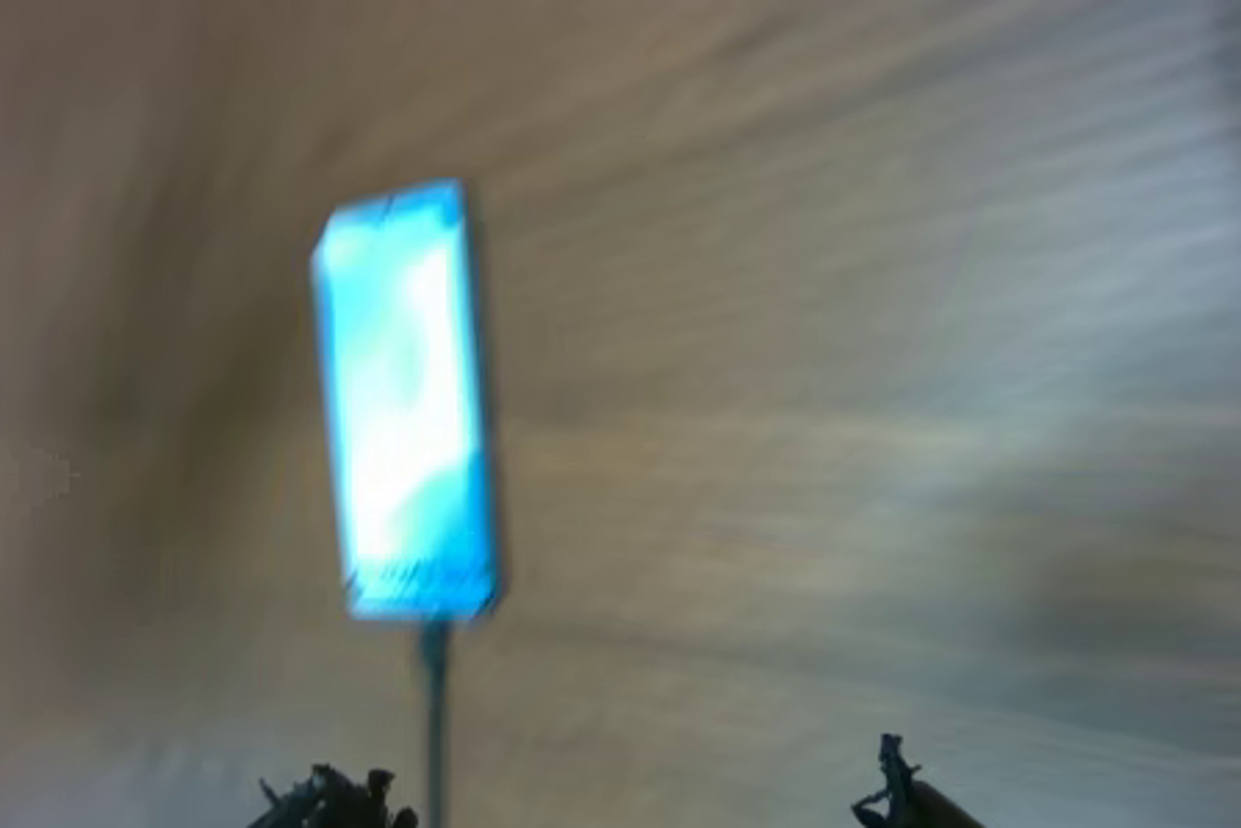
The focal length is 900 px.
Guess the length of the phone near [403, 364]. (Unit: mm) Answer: 168 millimetres
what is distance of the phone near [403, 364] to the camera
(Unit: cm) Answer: 34.5 centimetres
